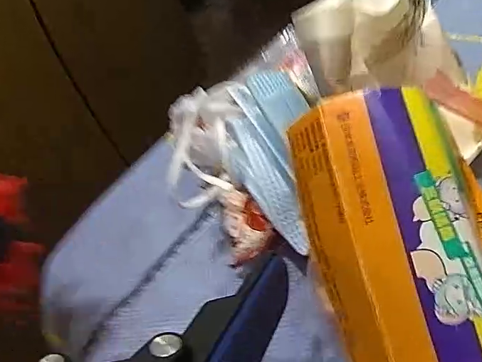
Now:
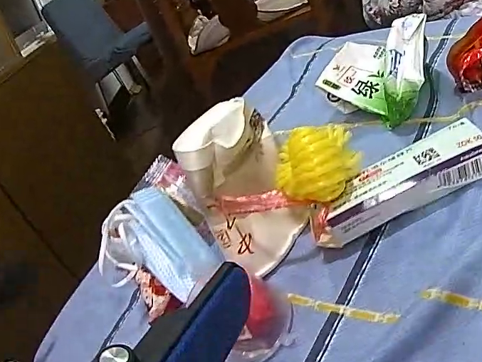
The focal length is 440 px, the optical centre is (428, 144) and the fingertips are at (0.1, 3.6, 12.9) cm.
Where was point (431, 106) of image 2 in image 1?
out of view
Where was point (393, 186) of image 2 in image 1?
out of view
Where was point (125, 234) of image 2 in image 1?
[222, 131]
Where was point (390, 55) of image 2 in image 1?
out of view
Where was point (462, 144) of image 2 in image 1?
out of view
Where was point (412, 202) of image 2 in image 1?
out of view
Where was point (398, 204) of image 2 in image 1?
out of view
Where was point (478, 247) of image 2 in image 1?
out of view
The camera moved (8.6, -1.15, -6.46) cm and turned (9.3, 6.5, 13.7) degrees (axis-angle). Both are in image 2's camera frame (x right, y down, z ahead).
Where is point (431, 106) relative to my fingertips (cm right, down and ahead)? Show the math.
In image 1: out of view, so can't triangulate
Estimated depth ≈ 33.3 cm
Right of the camera = (x − centre x) × depth / focal length = (431 − 428) × 33.3 / 440 = 0.2 cm
Down from the camera = (y − centre y) × depth / focal length = (106 − 144) × 33.3 / 440 = -2.9 cm
Offset = (right, down, depth) − fingertips = (0.2, -2.9, 33.3) − (0.1, 3.6, 12.9) = (0.1, -6.5, 20.4) cm
Would closing now pinch that exact spot? no
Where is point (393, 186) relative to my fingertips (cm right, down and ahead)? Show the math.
In image 1: out of view, so can't triangulate
Estimated depth ≈ 23.3 cm
Right of the camera = (x − centre x) × depth / focal length = (393 − 428) × 23.3 / 440 = -1.9 cm
Down from the camera = (y − centre y) × depth / focal length = (186 − 144) × 23.3 / 440 = 2.2 cm
Offset = (right, down, depth) − fingertips = (-1.9, 2.2, 23.3) − (0.1, 3.6, 12.9) = (-2.0, -1.4, 10.4) cm
Would closing now pinch that exact spot? no
